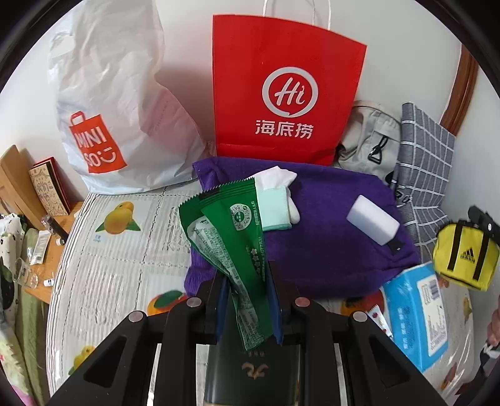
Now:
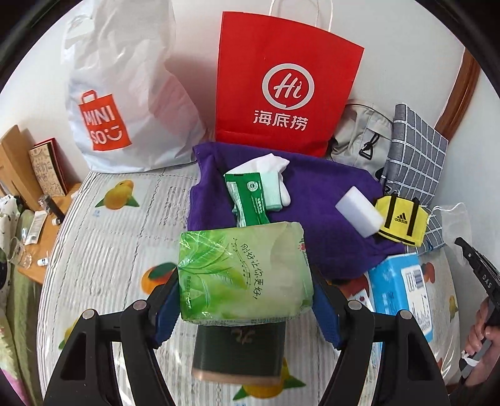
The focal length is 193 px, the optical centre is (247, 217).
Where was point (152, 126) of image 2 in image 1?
[147, 146]
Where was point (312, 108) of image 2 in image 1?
[316, 114]
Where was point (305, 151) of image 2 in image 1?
[311, 160]
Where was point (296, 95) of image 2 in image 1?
[299, 101]
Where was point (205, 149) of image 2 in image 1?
[205, 165]
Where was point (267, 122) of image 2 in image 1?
[270, 132]
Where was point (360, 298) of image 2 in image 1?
[373, 314]
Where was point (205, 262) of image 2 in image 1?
hidden
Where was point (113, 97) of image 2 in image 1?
[102, 118]
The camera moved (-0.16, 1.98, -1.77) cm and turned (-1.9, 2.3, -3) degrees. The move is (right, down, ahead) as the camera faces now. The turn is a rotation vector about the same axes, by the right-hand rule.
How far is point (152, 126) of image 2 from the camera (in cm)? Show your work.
In image 1: (147, 146)
Lens distortion: too large to triangulate
Depth by eye ≈ 22.1 cm
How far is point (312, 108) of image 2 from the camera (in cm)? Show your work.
In image 1: (316, 114)
Lens distortion: too large to triangulate
Depth by eye ≈ 28.0 cm
